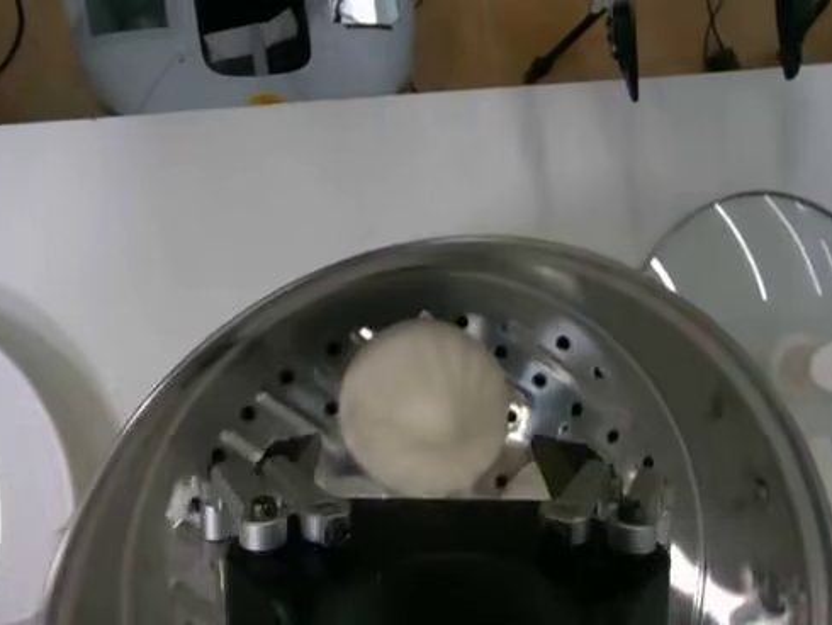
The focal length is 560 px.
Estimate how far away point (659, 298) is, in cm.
21.3
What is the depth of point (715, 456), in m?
0.268
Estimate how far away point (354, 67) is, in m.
0.921
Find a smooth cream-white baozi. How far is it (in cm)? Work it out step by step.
Position in the image: (423, 405)
Edge pixels: (362, 346), (486, 470)
Size in the image = sqrt((486 - 362)^2 + (470 - 346)^2) = 175 px
Physical size ≈ 7.4 cm
Distance from the camera = focal length * physical size / size in the image = 560 * 7.4 / 175 = 23.7 cm
